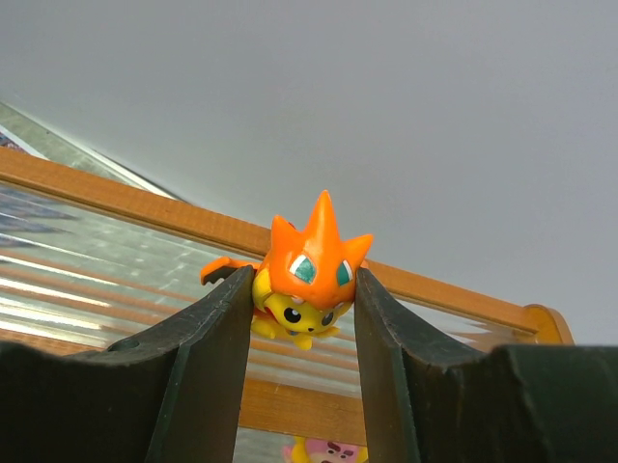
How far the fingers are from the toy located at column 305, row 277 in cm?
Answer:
1.8 cm
